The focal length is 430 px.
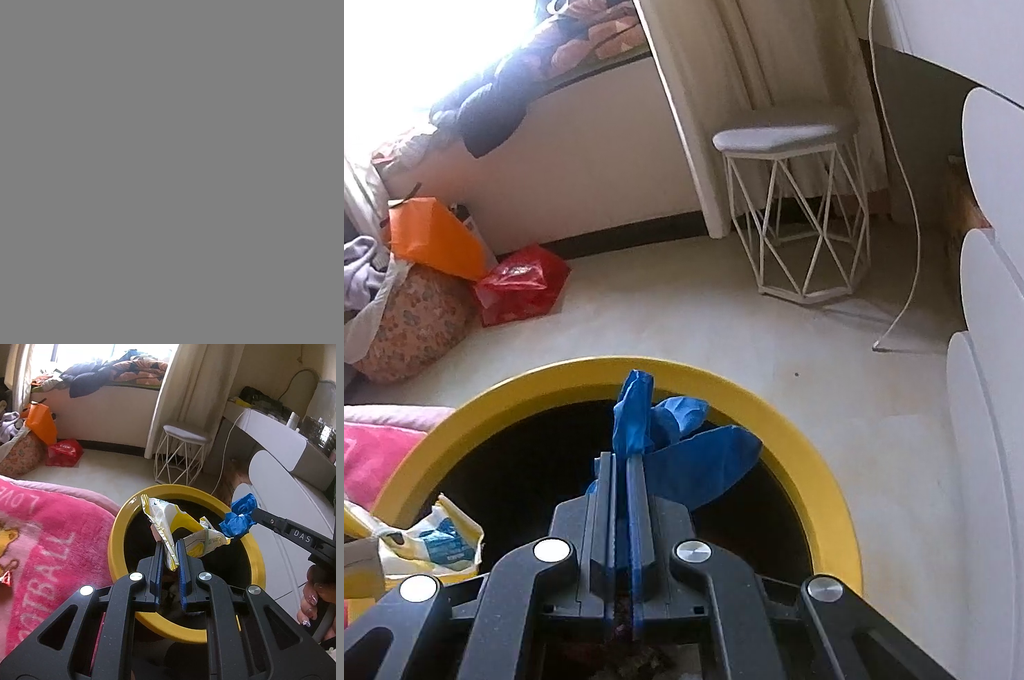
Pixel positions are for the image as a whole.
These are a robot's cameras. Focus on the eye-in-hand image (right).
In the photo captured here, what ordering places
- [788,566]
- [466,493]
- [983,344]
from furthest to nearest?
[983,344]
[466,493]
[788,566]

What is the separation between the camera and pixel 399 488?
20.7 cm

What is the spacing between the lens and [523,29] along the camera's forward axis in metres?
1.107

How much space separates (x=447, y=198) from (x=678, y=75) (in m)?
1.147

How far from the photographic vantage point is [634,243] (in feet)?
5.130

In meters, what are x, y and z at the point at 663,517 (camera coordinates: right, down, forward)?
(-0.004, 0.041, 0.093)

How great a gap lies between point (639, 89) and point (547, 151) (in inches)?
16.02

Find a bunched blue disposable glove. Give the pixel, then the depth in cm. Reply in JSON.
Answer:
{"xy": [679, 444], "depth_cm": 13.0}

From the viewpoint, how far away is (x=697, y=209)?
141.6cm

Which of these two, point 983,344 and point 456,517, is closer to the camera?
point 456,517

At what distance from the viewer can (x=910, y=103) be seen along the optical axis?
2.979 feet

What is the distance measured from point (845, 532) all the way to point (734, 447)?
0.078 meters

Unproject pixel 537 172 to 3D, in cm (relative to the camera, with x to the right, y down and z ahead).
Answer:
(-51.0, -61.6, 138.8)

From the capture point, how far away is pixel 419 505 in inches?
8.29

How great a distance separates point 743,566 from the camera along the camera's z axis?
0.074 metres

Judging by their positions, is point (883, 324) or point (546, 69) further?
point (546, 69)

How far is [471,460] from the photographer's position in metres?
0.241

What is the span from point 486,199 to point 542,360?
0.757 meters
